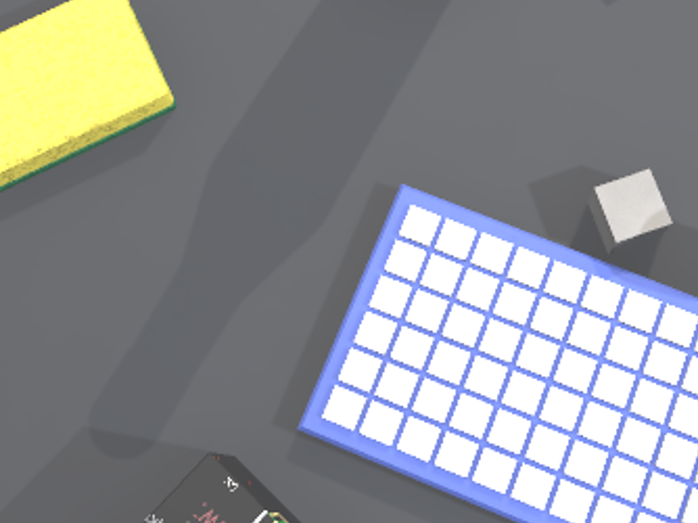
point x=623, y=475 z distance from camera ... 51 centimeters
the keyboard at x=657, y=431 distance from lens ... 52 centimeters
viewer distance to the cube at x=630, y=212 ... 53 centimeters
